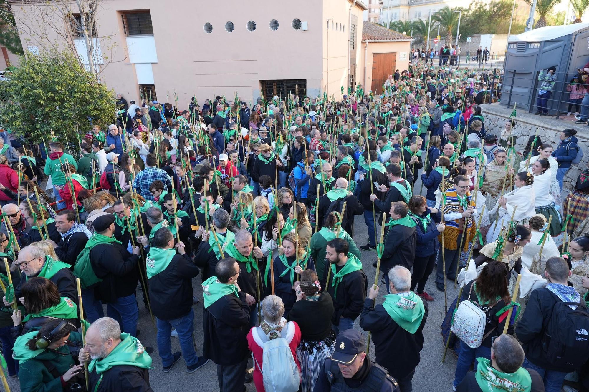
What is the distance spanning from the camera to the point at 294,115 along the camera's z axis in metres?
13.0

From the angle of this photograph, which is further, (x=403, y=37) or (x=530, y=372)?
(x=403, y=37)

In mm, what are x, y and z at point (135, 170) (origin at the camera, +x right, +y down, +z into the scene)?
(-3314, -534, 7797)

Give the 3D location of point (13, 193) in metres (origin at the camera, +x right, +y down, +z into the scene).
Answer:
(-5.23, -0.04, 6.96)

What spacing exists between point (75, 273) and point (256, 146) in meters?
4.72

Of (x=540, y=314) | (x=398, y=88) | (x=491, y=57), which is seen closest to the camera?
(x=540, y=314)

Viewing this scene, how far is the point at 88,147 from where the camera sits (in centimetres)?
774

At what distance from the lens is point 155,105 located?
14.1 metres

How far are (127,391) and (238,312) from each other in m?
1.07

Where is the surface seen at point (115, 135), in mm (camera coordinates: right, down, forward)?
(-4400, -1494, 9164)

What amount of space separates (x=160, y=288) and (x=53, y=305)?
992 millimetres

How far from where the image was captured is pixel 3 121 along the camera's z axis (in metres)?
10.3

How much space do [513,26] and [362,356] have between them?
5925 centimetres

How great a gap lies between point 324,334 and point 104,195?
3.71 meters

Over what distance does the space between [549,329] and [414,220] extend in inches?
74.5

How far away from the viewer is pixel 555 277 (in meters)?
3.33

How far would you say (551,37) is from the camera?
1062 centimetres

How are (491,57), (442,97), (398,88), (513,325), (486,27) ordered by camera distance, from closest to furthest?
(513,325) → (442,97) → (398,88) → (491,57) → (486,27)

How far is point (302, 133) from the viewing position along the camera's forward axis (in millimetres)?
9312

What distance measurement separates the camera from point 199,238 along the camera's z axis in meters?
5.38

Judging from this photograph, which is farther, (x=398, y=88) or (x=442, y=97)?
(x=398, y=88)

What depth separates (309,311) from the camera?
339 centimetres

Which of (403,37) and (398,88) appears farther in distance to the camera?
(403,37)
